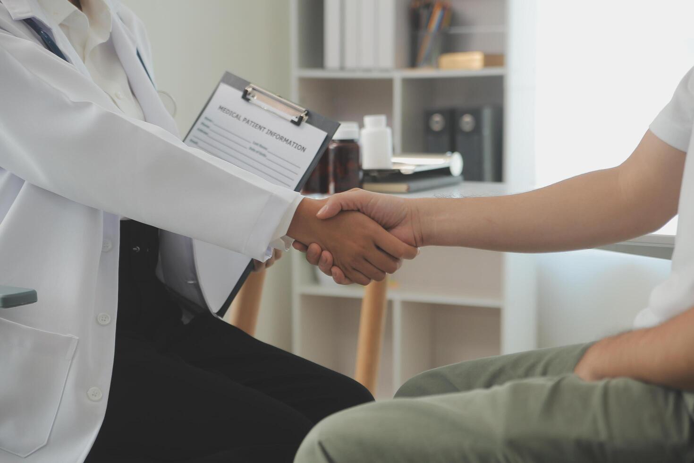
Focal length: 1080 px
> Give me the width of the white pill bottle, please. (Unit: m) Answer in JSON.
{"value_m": 0.06}
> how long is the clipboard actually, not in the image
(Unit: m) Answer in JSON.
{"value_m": 0.30}
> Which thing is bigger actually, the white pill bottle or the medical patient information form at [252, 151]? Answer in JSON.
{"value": "medical patient information form"}
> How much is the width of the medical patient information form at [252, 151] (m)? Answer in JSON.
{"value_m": 0.17}
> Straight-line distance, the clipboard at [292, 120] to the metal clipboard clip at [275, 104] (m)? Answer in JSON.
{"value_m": 0.04}
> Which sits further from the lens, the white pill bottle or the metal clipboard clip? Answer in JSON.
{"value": "white pill bottle"}
